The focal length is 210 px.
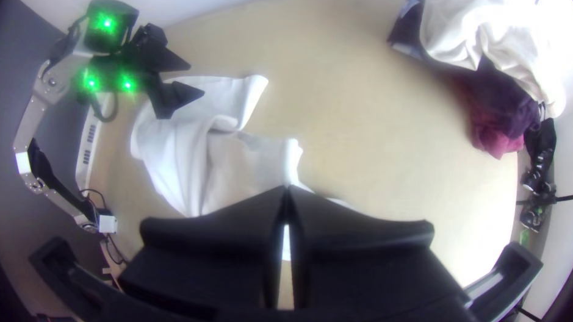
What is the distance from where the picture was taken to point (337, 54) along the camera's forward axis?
0.322m

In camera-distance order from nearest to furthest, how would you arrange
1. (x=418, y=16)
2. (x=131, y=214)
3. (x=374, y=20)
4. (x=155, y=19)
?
(x=418, y=16) < (x=374, y=20) < (x=131, y=214) < (x=155, y=19)

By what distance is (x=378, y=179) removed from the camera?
0.274m

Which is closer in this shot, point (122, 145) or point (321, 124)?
point (321, 124)

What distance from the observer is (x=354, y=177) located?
28.6 cm

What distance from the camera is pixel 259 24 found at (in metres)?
0.394

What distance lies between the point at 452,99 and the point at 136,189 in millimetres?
700

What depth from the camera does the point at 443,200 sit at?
0.235m

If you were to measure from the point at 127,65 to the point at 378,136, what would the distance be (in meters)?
0.376

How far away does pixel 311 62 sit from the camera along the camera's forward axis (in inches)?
13.24

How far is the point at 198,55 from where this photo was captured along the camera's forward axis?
440 mm

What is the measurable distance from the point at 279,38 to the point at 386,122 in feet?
0.874

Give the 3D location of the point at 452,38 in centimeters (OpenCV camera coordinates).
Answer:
(17.5, -12.0, 13.8)

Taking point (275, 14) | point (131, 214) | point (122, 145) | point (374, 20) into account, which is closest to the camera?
point (374, 20)

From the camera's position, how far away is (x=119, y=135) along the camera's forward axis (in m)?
0.512

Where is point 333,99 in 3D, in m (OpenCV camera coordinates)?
(0.074, -0.096, 0.313)

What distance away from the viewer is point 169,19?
24.83 inches

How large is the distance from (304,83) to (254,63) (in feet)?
0.389

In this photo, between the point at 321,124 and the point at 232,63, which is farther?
the point at 232,63

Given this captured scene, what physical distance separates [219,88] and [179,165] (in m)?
0.172

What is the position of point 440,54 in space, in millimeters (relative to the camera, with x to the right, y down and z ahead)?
(177, -115, 168)

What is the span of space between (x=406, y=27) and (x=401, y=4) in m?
0.137

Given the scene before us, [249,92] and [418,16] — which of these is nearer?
[418,16]
